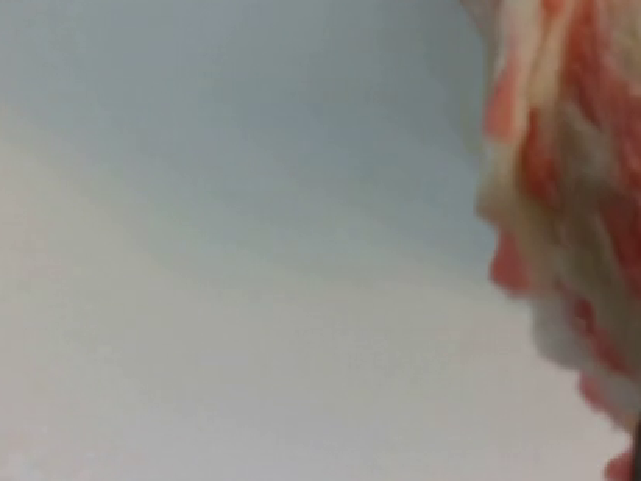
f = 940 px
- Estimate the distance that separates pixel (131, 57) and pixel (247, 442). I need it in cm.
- About 6.9 cm
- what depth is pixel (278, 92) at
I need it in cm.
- About 15.4 cm
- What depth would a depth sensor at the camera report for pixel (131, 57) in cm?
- About 15.1 cm
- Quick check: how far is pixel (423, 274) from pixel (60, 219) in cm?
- About 6.2 cm
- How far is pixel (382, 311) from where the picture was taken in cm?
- About 16.5 cm
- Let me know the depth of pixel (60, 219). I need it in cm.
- About 15.4 cm
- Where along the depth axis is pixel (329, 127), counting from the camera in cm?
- About 15.7 cm
